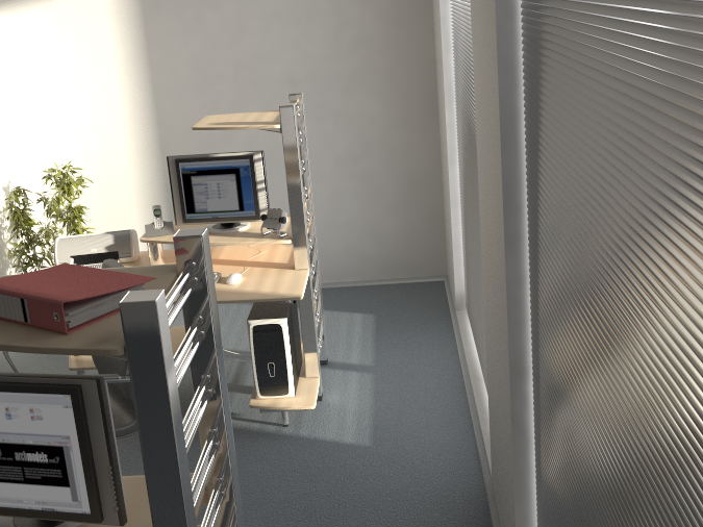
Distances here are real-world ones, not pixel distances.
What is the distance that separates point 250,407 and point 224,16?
2846mm

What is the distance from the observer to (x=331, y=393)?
497cm

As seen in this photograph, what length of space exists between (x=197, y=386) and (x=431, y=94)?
14.0 ft

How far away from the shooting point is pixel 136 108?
6.34 m

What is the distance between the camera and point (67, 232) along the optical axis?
20.0ft

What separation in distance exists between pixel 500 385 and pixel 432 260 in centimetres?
336

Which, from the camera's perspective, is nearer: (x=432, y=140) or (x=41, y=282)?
(x=41, y=282)

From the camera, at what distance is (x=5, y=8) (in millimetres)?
6164

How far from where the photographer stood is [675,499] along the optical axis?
140cm

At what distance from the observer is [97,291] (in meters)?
1.97

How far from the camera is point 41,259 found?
6.08m

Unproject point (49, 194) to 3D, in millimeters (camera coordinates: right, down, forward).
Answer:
(-2154, -494, 6547)

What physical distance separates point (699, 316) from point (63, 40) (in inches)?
227

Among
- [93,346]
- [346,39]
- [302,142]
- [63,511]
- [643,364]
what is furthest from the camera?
[346,39]

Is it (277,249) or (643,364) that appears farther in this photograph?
(277,249)

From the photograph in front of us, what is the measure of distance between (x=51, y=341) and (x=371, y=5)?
15.3ft

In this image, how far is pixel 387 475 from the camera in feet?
13.5

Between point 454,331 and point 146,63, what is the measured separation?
2765mm

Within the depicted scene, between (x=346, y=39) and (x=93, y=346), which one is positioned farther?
(x=346, y=39)

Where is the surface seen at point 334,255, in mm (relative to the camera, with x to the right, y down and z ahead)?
(-120, -57, 6612)

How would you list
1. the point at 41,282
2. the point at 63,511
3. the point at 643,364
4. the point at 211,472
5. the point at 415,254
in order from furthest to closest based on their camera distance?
the point at 415,254 → the point at 211,472 → the point at 63,511 → the point at 41,282 → the point at 643,364

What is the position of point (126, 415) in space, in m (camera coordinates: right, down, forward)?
(-0.91, 0.61, 3.75)

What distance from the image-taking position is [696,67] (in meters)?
1.15
